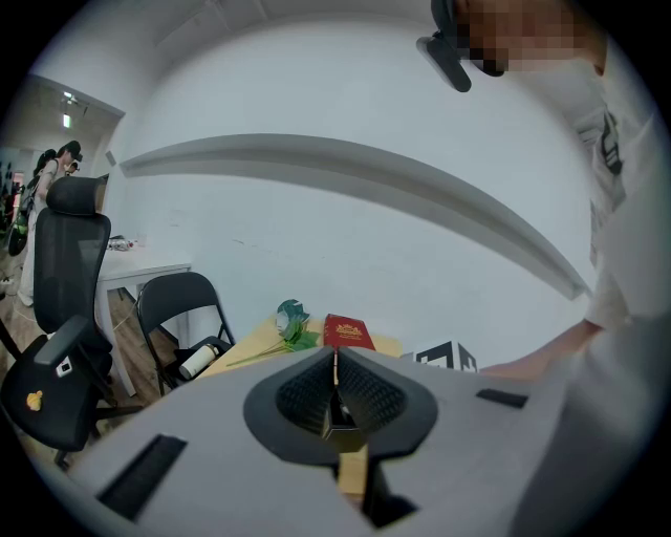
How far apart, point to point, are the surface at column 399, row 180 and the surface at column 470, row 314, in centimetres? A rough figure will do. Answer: ~76 cm
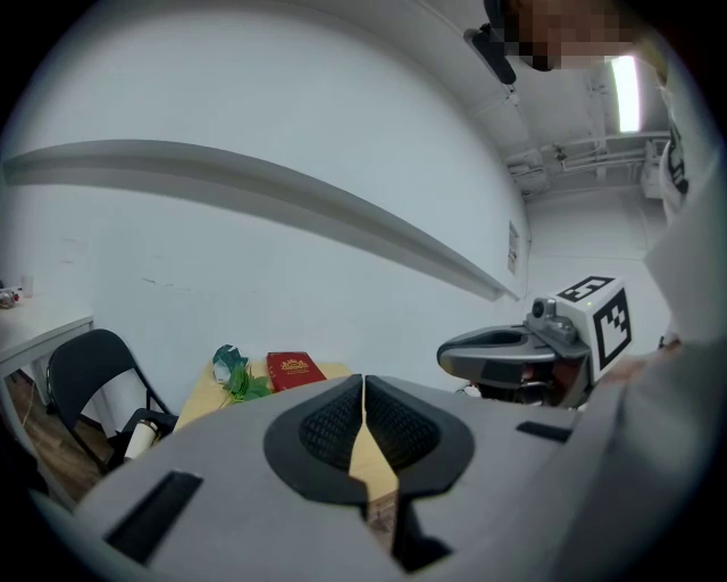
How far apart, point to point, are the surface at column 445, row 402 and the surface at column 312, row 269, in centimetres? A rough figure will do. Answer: ~73 cm
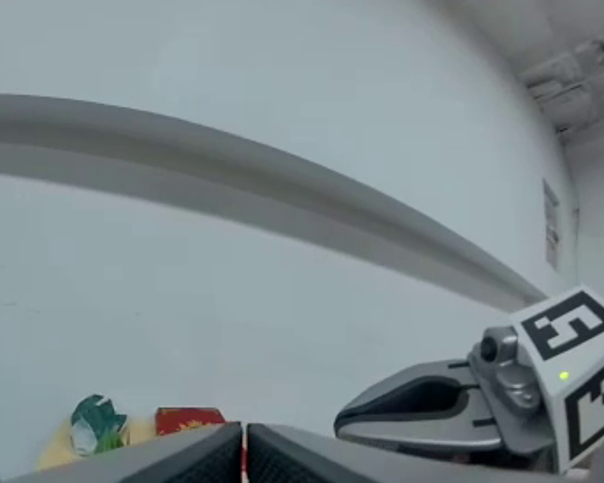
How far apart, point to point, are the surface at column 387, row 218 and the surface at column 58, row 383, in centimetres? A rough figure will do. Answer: ~113 cm
